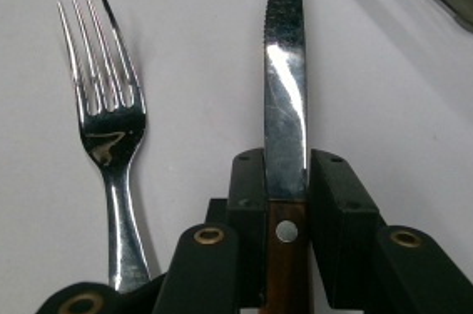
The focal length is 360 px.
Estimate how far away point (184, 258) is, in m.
0.062
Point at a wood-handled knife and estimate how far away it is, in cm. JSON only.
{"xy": [286, 313], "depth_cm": 7.8}
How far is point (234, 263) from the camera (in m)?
0.060
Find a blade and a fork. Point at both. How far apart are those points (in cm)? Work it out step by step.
Blade: at (286, 89), depth ~ 10.0 cm
Fork: at (109, 94), depth ~ 13.6 cm
Gap across the image ~ 6.3 cm
Depth gap = 13.6 - 10.0 = 3.6 cm
Distance = sqrt(gap across the image**2 + depth gap**2) = sqrt(6.3**2 + 3.6**2) = 7.3 cm
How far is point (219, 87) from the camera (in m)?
0.138
